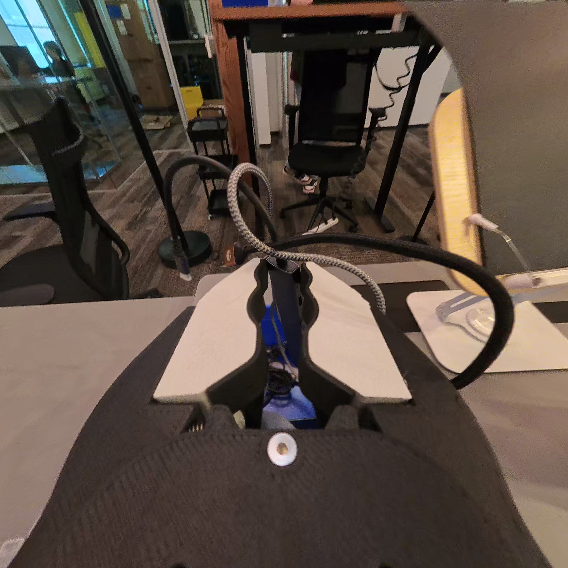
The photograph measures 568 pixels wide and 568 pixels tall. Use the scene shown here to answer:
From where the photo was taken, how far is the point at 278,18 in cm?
100.3

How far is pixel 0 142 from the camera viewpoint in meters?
3.728

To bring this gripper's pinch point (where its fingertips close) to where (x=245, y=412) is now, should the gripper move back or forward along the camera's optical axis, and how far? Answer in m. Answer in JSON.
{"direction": "forward", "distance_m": 0.166}

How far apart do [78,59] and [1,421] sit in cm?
610.4

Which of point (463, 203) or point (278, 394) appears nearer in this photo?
point (463, 203)

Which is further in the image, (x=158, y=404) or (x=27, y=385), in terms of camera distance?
(x=27, y=385)

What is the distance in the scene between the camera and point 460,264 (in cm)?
7.5

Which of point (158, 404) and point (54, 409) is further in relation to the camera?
point (54, 409)

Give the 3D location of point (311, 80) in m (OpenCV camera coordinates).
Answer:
(0.183, -1.367, 1.597)

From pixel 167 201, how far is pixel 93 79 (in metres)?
5.968

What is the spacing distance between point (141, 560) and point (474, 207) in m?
0.351

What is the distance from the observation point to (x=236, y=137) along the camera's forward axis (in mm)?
2226

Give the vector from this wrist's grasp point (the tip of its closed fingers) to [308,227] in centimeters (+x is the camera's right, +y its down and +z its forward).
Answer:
(18.6, -42.2, 168.0)

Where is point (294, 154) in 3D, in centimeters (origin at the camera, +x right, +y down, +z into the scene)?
(7.2, -88.7, 163.0)

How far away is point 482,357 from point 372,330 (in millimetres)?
42

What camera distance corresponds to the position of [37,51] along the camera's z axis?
374.5cm

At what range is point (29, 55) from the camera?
370.8 cm

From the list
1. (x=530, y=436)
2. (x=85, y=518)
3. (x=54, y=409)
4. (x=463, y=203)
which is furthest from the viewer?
(x=54, y=409)

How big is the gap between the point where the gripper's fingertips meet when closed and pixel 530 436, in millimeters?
411

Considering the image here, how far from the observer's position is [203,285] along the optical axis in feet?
1.693

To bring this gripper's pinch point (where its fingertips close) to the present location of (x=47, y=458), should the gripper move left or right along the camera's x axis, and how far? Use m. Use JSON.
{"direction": "left", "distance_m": 0.347}

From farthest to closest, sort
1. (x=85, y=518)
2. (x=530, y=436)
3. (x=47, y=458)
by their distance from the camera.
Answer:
(x=47, y=458), (x=530, y=436), (x=85, y=518)

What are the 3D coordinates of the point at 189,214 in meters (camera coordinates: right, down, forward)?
(-0.870, -0.644, 2.201)

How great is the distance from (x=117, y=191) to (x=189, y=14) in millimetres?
3650

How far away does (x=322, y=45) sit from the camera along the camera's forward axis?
107.9 cm

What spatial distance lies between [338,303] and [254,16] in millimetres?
1398

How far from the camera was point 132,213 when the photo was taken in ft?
7.343
